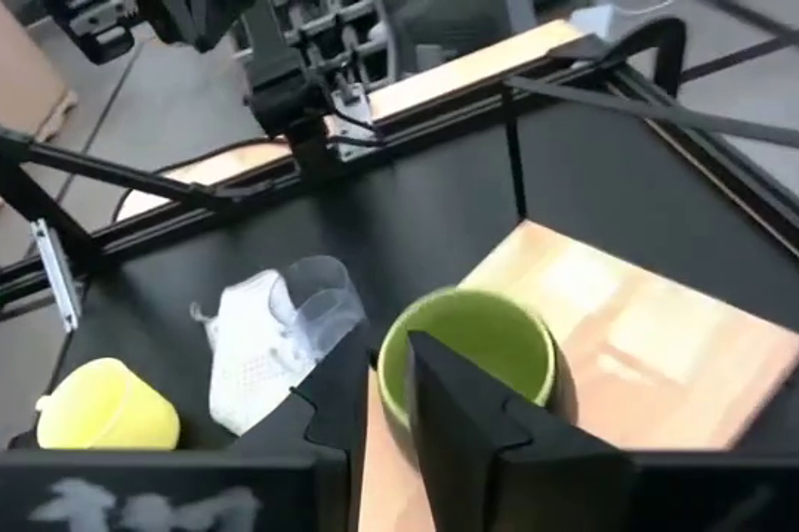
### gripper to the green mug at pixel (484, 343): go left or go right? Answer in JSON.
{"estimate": "right"}

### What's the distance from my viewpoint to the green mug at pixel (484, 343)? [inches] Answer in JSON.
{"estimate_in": 10.4}

